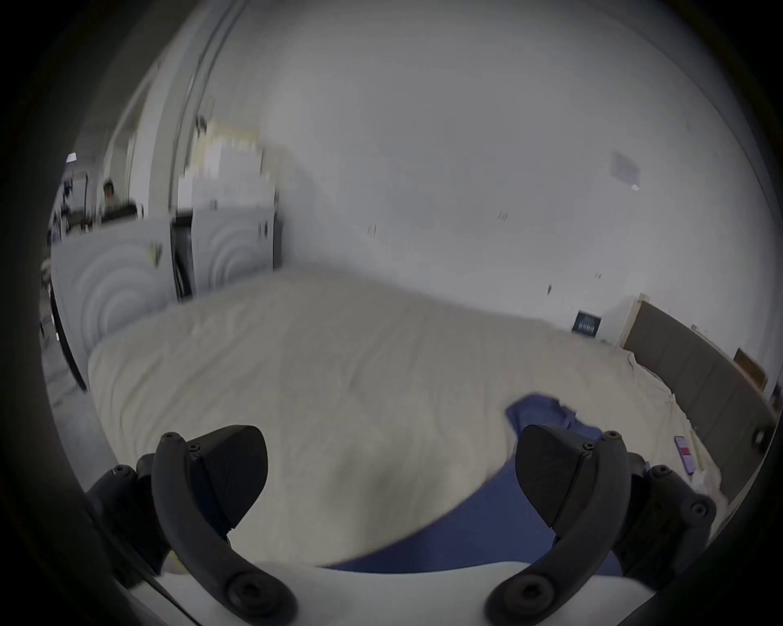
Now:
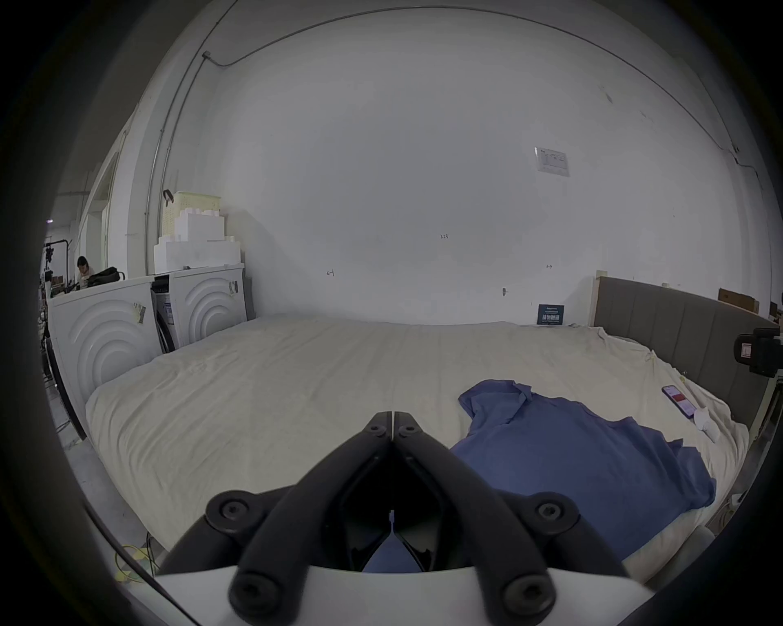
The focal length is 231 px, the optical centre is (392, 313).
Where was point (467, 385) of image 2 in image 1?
[514, 396]
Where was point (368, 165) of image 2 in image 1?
[433, 122]
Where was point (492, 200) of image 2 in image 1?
[560, 193]
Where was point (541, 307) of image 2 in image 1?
[580, 314]
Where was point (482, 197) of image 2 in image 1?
[550, 186]
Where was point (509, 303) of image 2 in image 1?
[551, 303]
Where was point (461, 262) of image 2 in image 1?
[514, 249]
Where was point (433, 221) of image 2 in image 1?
[495, 198]
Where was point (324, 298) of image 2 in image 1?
[360, 256]
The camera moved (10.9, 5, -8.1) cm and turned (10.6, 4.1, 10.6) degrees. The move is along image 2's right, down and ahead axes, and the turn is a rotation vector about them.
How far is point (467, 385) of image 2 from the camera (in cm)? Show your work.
In image 1: (514, 396)
Lens distortion: too large to triangulate
Depth ≈ 56.7 cm
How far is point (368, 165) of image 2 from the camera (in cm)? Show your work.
In image 1: (433, 122)
Lens distortion: too large to triangulate
Depth ≈ 112.3 cm
